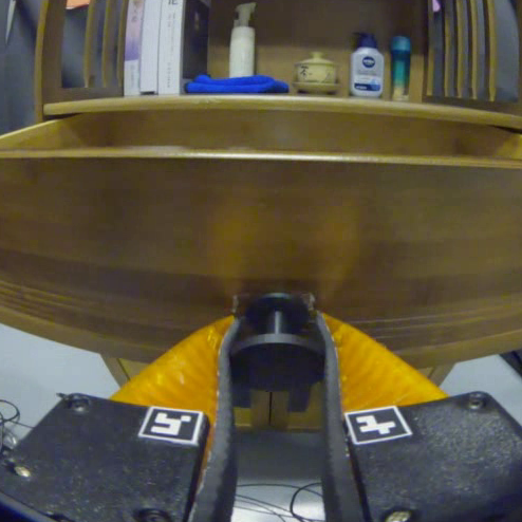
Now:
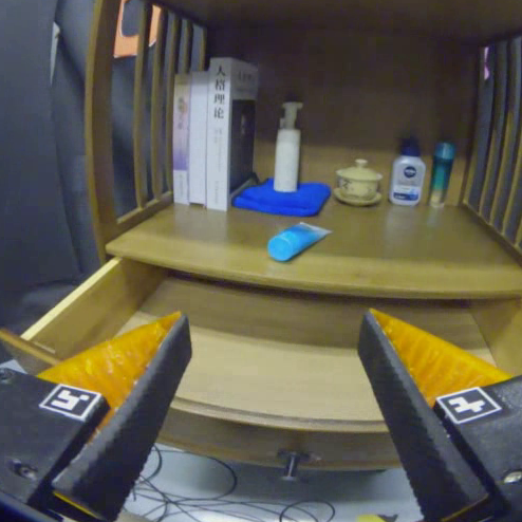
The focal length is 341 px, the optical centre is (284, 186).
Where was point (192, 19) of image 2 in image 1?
out of view
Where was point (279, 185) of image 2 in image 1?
[234, 75]
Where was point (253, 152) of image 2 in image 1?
[207, 53]
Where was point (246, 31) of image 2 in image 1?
out of view
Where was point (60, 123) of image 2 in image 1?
[15, 77]
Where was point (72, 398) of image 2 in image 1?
on the gripper
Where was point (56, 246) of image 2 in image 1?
hidden
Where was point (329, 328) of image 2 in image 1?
hidden
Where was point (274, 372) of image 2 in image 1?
hidden
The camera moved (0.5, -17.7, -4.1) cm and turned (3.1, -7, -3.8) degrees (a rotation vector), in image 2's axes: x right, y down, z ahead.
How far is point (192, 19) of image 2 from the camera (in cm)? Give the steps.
Match in image 1: out of view, so can't triangulate
Depth: about 51.6 cm
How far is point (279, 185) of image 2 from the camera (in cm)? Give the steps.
Match in image 1: (234, 75)
Lens distortion: too large to triangulate
Depth: about 61.4 cm
